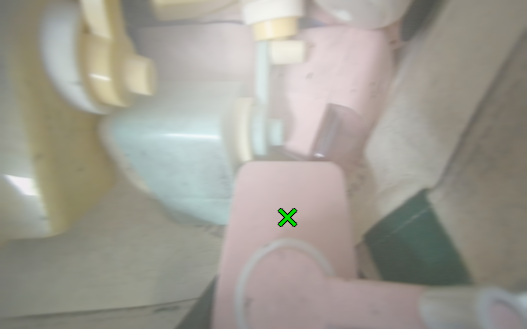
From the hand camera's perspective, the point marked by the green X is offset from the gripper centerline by 4 cm up.
